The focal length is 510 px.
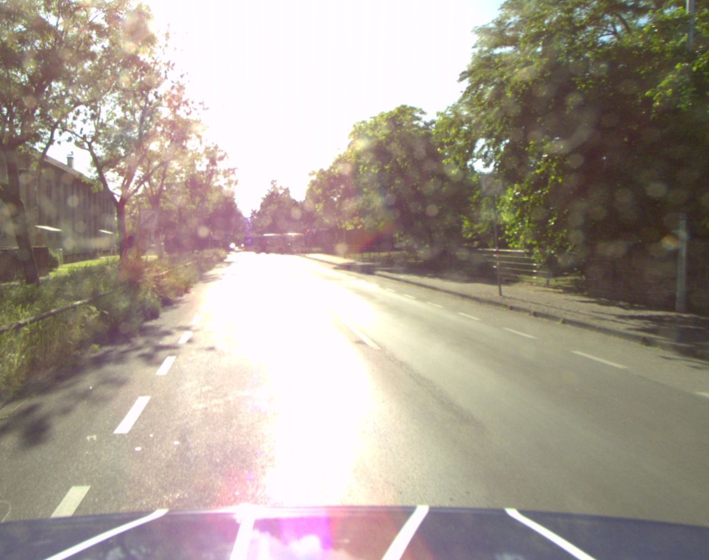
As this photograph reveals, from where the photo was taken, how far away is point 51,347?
656 cm

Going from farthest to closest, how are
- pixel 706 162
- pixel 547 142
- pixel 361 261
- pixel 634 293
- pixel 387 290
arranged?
pixel 361 261, pixel 387 290, pixel 547 142, pixel 634 293, pixel 706 162

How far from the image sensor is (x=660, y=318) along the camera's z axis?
460 inches

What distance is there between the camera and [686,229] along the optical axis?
11.2 m

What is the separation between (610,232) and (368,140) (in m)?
22.5

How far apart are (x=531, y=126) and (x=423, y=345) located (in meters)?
8.24

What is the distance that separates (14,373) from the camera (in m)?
5.29

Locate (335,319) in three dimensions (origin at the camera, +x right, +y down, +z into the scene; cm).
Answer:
(-52, 82, 1105)

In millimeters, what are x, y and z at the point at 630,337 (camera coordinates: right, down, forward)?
(4552, 942, 9978)

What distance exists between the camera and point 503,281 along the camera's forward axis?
18.9 metres

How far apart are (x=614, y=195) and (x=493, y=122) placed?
3.08 m

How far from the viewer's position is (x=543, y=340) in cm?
982

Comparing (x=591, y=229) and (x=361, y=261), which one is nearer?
(x=591, y=229)

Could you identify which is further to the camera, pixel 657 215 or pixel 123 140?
pixel 123 140

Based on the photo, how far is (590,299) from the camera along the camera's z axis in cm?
1437

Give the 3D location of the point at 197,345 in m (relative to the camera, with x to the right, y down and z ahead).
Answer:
(-2.68, 1.11, 8.17)

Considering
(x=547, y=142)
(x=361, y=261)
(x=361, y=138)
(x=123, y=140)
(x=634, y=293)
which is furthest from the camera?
(x=361, y=261)

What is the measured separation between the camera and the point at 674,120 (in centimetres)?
1097

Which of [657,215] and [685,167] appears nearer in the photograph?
[685,167]

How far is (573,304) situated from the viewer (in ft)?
45.3

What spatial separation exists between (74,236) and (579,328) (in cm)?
3772

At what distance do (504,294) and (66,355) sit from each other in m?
12.5

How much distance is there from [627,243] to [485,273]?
8716 mm
